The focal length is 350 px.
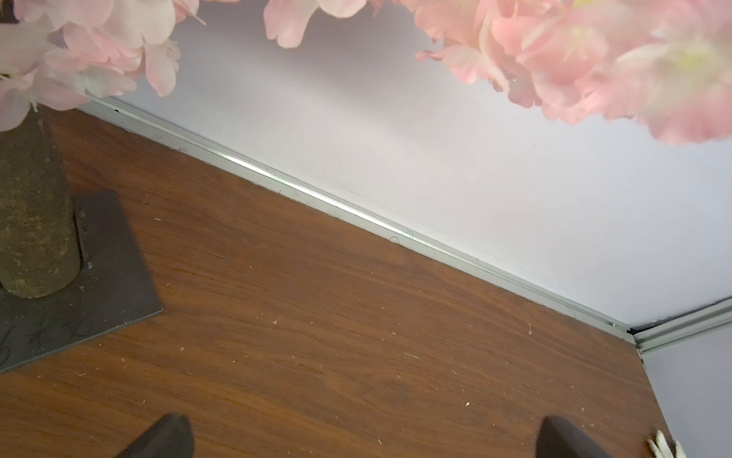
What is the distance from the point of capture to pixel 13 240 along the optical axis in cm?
22.7

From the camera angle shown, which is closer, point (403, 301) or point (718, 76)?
point (718, 76)

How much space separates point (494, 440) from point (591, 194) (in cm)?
31.5

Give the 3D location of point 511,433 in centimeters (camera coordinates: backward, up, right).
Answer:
(-44.3, -23.3, 17.9)

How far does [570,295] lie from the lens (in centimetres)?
63.5

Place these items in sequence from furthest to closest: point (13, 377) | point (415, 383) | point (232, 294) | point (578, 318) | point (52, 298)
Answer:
1. point (578, 318)
2. point (415, 383)
3. point (232, 294)
4. point (52, 298)
5. point (13, 377)

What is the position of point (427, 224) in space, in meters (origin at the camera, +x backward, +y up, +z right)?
(-0.537, 0.007, 0.094)

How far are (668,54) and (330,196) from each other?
436 millimetres

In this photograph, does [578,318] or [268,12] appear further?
[578,318]

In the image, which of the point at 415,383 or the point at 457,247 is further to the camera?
the point at 457,247

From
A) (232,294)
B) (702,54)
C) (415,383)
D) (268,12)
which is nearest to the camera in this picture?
(702,54)

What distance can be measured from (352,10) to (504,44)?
4.7cm

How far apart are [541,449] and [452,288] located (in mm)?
441

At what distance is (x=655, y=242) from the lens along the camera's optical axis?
0.518m

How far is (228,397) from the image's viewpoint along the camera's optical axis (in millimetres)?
323

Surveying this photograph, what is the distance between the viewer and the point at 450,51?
11.1 centimetres

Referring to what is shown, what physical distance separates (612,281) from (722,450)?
0.283m

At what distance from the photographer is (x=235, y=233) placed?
0.410 m

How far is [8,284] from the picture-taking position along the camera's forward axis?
27.1cm

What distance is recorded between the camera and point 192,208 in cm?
40.2

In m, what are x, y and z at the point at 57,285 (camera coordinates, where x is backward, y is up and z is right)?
(-0.289, -0.043, -0.255)

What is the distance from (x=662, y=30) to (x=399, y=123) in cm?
35.0

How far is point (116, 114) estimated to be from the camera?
41.3 centimetres
